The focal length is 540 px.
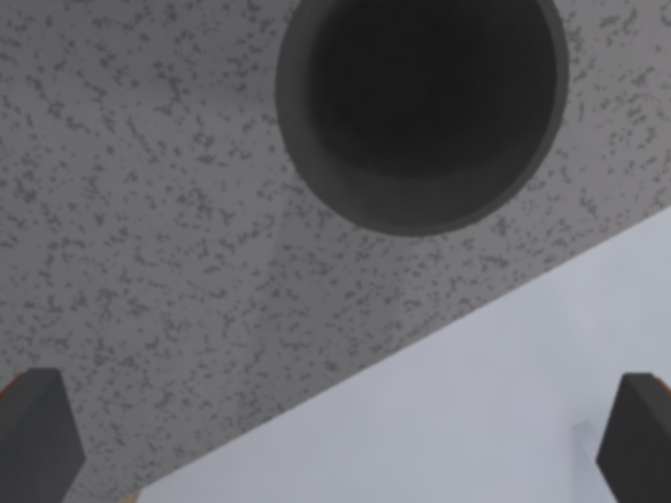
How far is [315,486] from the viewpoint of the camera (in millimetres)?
1597

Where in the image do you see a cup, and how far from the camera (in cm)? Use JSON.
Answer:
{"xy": [421, 79], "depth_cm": 22.5}

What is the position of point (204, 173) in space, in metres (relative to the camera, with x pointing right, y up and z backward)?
(-0.058, 0.034, -0.244)

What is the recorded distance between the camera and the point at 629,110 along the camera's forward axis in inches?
9.21

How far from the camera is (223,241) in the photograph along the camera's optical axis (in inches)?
10.10

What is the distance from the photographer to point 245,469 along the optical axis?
1566mm

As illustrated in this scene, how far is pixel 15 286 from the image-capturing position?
26.5 cm

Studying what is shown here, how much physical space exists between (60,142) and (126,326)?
0.092 m

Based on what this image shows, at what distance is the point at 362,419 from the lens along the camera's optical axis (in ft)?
4.910

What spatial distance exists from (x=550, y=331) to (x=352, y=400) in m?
0.565

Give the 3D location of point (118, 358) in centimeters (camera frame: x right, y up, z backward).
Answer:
(-11.3, -5.7, -28.2)

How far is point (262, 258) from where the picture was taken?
260 millimetres

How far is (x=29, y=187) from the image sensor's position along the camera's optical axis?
246 millimetres
